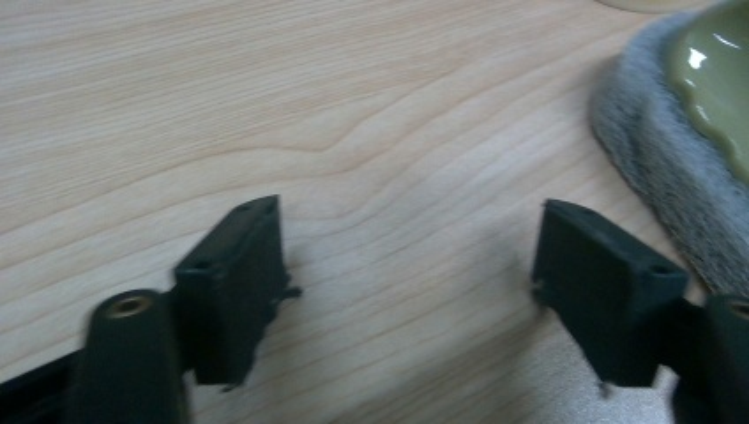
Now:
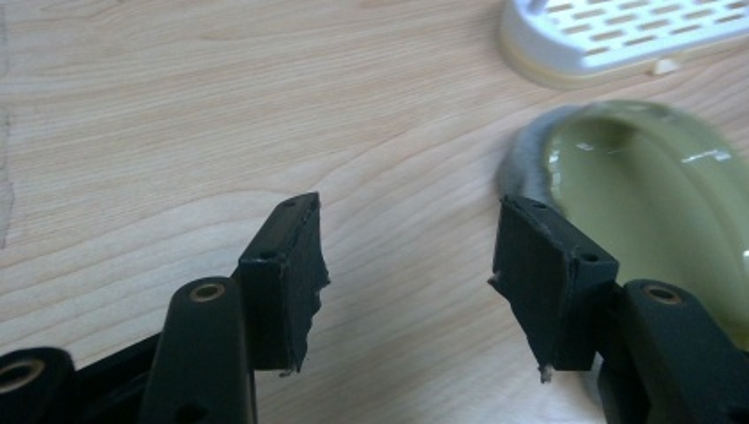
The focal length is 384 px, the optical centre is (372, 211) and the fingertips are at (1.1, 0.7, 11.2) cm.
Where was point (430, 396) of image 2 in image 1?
out of view
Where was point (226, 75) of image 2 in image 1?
[219, 17]
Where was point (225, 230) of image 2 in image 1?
[219, 203]
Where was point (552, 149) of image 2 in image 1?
[686, 54]
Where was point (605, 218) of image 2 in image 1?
out of view
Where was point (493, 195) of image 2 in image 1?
[588, 139]
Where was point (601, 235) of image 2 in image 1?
out of view
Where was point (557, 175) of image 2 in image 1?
[701, 91]
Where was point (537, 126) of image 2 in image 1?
[649, 37]
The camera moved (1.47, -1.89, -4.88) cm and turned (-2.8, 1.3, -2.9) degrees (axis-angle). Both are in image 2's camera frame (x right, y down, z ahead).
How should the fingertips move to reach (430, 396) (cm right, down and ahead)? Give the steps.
Match in image 1: out of view, so can't triangulate
Estimated depth ≈ 13.9 cm
Right of the camera = (x - centre x) · depth / focal length = (430 - 372) · 13.9 / 384 = 2.1 cm
Down from the camera = (y - centre y) · depth / focal length = (396 - 211) · 13.9 / 384 = 6.7 cm
Offset = (right, down, depth) - fingertips = (2.1, 6.7, 13.9) - (1.1, 0.7, 11.2) = (1.0, 6.0, 2.7) cm
Between the fingers? no
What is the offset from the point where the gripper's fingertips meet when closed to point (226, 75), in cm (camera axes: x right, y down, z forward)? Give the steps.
Match in image 1: (219, 17)
Lens distortion: small
With the camera's turn undone = (219, 17) rotated by (2.8, -1.3, 2.9) degrees = (215, -17)
Parallax in y = -17 - 75 = -92 px
Pixels from centre = -17 - 211 = -228 px
Depth = (focal length · move down - pixels from centre · move ahead) / parallax = (384 · (-1.89) - (-228) · (-4.88)) / (-92) = (-725.76 - 1112.64) / (-92) = -1838.4 / (-92) = 20.0 cm
Right of the camera = (x - centre x) · depth / focal length = (226 - 372) · 20.0 / 384 = -7.6 cm
Down from the camera = (y - centre y) · depth / focal length = (75 - 211) · 20.0 / 384 = -7.1 cm
Offset = (right, down, depth) - fingertips = (-7.6, -7.1, 20.0) - (1.1, 0.7, 11.2) = (-8.7, -7.8, 8.8) cm
Between the fingers? no
